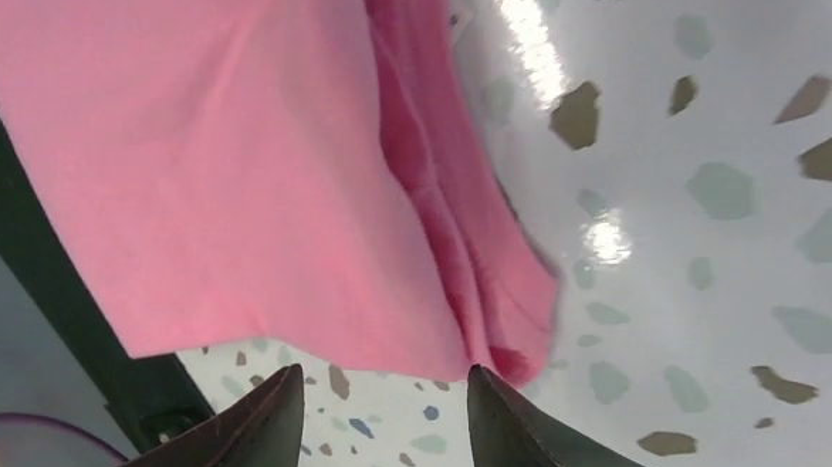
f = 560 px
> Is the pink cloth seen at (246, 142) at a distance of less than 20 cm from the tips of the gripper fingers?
Yes
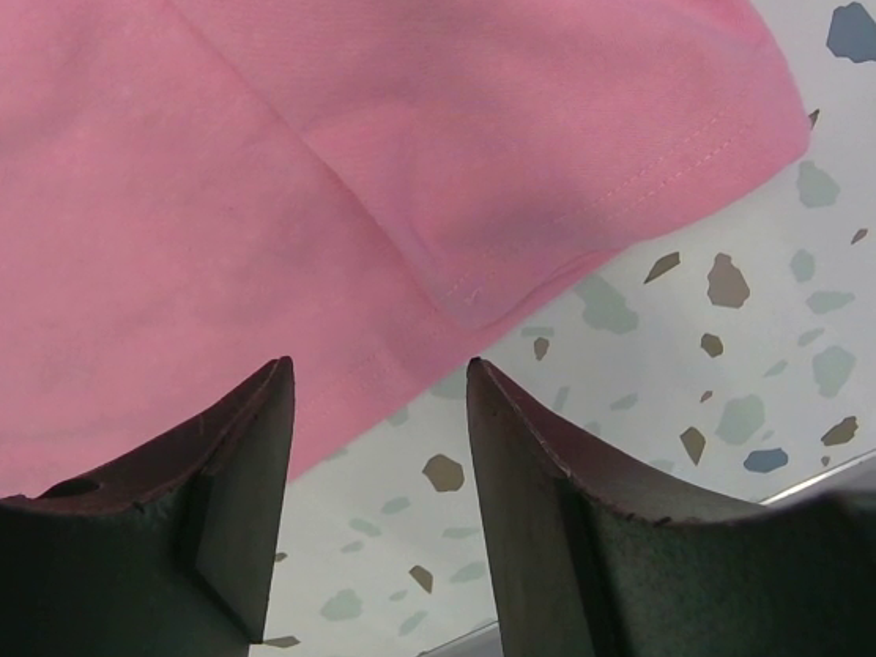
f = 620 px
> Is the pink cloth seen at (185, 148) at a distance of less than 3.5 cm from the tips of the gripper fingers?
No
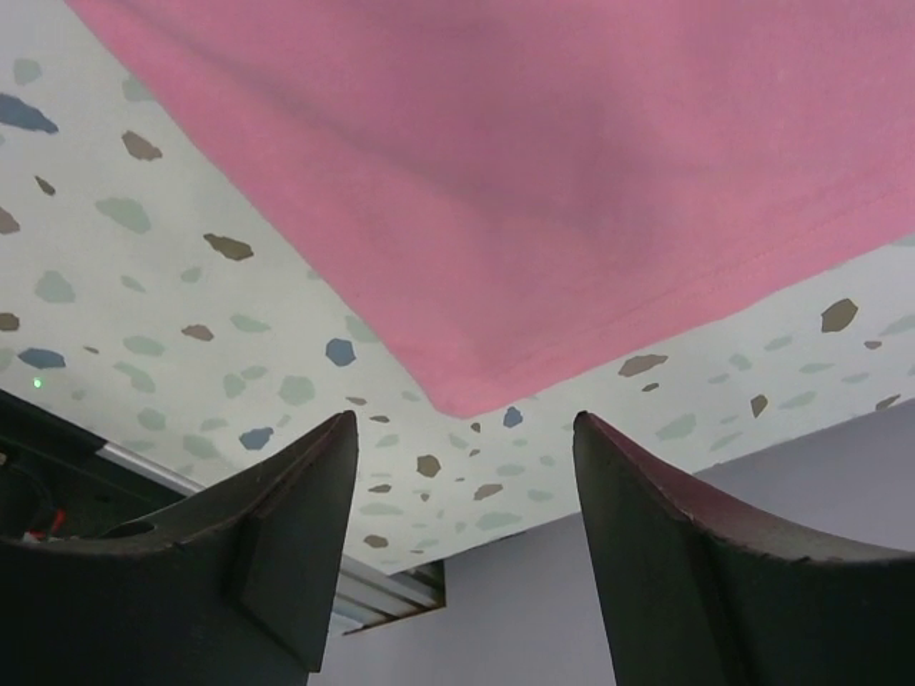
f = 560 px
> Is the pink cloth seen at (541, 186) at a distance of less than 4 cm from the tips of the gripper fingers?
No
